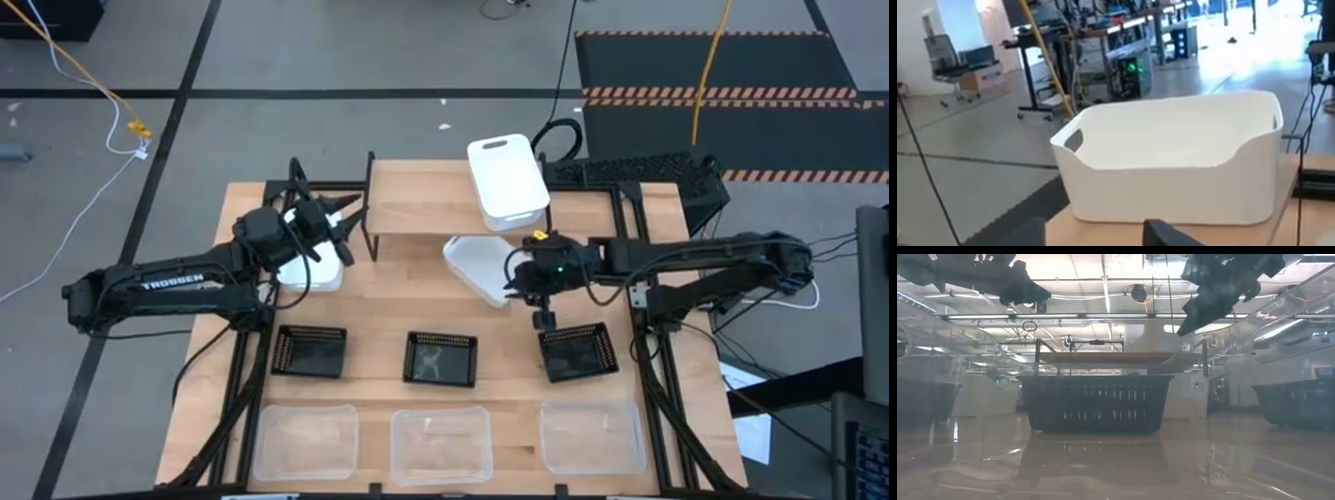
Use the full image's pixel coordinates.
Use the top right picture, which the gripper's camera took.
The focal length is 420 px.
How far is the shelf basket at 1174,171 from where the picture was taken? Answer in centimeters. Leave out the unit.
35.2
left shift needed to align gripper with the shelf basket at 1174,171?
Nope.
